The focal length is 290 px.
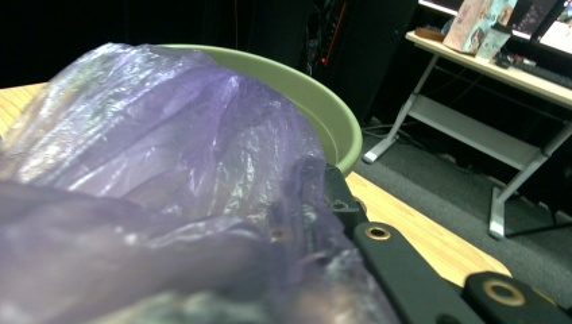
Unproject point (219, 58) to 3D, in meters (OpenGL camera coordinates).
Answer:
(-0.071, 0.111, -0.314)

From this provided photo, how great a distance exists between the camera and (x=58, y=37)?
115.9cm

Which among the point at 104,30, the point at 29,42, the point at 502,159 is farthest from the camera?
the point at 502,159

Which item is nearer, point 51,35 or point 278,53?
point 51,35

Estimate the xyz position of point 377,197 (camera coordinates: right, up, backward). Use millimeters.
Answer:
(158, -62, -506)

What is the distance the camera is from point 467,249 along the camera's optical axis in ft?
1.520

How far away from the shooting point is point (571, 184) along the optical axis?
1606 millimetres

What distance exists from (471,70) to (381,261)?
81.27 inches

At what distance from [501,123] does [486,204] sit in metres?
0.503

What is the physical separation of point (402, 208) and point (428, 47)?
110.7cm

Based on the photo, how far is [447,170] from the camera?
1948mm

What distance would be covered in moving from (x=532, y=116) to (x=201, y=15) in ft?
6.289

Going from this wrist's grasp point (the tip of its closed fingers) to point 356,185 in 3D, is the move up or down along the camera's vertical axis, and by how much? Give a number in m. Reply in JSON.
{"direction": "down", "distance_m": 0.035}

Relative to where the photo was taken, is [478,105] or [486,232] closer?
[486,232]

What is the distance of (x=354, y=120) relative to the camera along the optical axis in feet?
0.839

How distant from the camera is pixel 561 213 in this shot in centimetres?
170.0

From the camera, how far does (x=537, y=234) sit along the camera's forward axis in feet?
5.401

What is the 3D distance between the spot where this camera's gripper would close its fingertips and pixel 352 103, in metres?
1.890

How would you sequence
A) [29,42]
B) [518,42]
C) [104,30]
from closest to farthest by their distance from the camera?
1. [29,42]
2. [104,30]
3. [518,42]

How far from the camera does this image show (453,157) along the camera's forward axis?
80.39 inches

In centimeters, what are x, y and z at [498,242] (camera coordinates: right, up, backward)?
(110.8, -41.7, -151.3)

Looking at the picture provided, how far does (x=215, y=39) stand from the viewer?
61.55 inches

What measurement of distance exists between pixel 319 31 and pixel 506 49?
1.049 m

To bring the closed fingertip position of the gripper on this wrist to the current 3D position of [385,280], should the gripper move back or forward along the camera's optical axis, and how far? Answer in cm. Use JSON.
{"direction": "back", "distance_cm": 5.7}

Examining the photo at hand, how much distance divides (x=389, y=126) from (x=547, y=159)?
0.873 metres

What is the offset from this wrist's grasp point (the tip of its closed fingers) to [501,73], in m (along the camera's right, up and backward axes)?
(0.909, 0.383, -1.126)

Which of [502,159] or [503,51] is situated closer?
[503,51]
